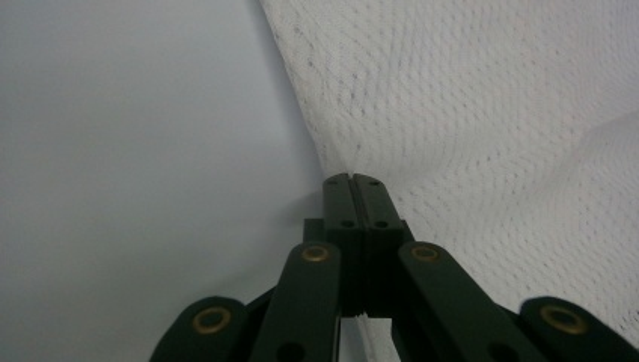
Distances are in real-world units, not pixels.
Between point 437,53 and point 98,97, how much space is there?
0.132 metres

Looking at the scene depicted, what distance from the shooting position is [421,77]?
5.36 inches

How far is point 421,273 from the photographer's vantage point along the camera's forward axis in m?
0.065

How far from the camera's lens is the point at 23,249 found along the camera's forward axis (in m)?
0.090

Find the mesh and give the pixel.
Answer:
(483, 151)

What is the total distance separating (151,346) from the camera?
0.098 metres

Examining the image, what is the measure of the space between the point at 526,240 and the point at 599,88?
0.110m

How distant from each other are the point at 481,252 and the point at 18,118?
17.4 centimetres

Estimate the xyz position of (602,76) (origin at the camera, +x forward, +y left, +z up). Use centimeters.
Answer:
(19.2, -16.9, 6.2)

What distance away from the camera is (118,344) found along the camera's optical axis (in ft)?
0.311

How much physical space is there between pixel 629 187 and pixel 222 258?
230mm

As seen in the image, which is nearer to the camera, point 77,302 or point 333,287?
point 333,287

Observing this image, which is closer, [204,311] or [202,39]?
[204,311]

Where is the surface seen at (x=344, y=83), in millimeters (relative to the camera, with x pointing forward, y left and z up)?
(116, -9, 34)

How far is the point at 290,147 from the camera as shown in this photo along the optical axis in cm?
11.9

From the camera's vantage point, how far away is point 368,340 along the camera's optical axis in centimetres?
9.9

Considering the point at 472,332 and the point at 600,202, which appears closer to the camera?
the point at 472,332

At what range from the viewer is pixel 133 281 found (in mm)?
98
